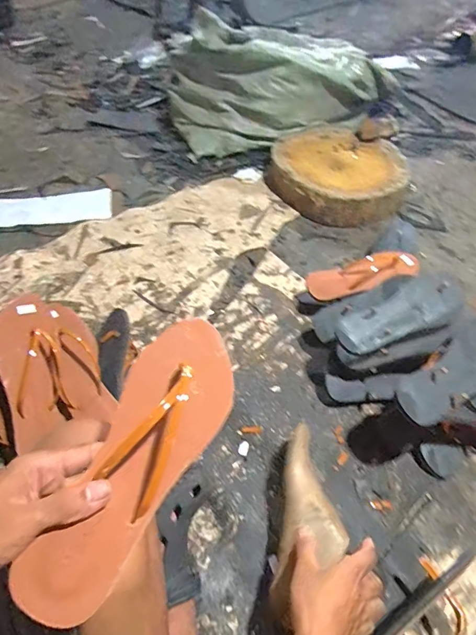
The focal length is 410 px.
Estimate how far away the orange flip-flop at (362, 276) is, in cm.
81.5
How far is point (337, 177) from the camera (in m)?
1.07
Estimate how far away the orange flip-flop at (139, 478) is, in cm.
34.5
